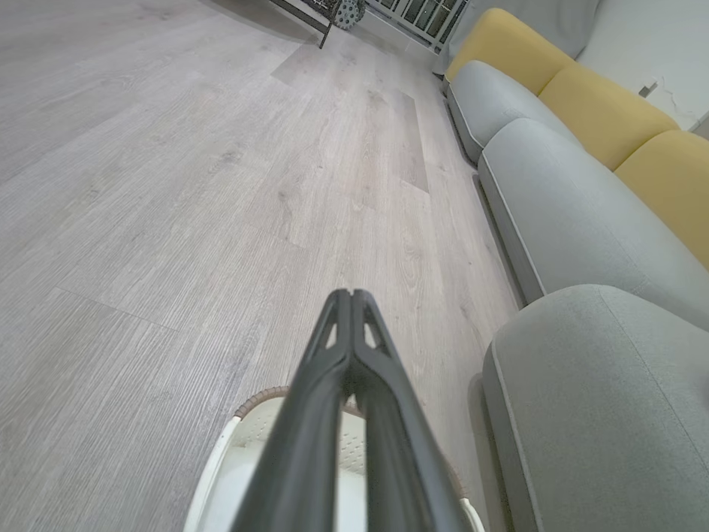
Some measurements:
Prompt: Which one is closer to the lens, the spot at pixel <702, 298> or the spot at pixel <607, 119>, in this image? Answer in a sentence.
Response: The spot at pixel <702, 298> and the spot at pixel <607, 119> differ in depth, and the closer of them is the spot at pixel <702, 298>.

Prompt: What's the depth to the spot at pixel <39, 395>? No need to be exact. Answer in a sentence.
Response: The distance between the lens and the spot at pixel <39, 395> is 432 mm.

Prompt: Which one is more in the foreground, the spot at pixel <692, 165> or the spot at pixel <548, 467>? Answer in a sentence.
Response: In the depth comparison of the spot at pixel <692, 165> and the spot at pixel <548, 467>, the closer one is the spot at pixel <548, 467>.

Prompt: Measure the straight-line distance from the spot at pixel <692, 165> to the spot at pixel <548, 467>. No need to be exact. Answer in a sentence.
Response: Measured point to point, the spot at pixel <692, 165> and the spot at pixel <548, 467> are 1531 mm apart.

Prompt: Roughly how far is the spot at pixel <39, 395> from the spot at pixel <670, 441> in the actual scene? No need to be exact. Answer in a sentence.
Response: In the real scene, the spot at pixel <39, 395> and the spot at pixel <670, 441> are separated by 739 mm, point to point.

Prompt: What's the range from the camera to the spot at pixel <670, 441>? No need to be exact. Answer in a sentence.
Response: The camera is separated from the spot at pixel <670, 441> by 402 mm.

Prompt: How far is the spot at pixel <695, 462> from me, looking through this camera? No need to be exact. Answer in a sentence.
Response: Measured from the camera, the spot at pixel <695, 462> is 380 mm away.

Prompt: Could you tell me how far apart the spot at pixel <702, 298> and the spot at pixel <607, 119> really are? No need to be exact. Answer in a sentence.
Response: A string stretched from the spot at pixel <702, 298> to the spot at pixel <607, 119> would measure 1414 mm.

